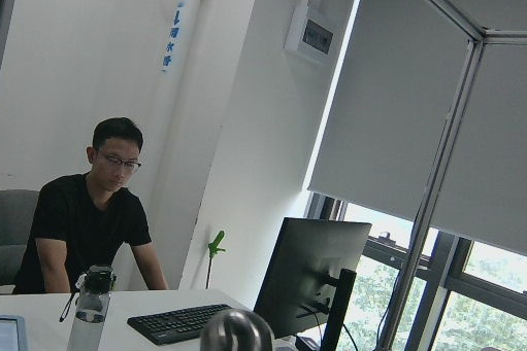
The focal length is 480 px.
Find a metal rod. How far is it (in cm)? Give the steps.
Position in the image: (475, 46)
Edges: (383, 349), (477, 41)
Span in the image = √((477 − 383)² + (349 − 41)²) = 322 px
Physical span ≈ 87.6 cm
Depth = focal length × physical span / span in the image = 480 × 87.6 / 322 = 130.6 cm
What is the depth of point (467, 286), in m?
2.562
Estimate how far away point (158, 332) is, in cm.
132.6
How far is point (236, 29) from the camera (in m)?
2.467
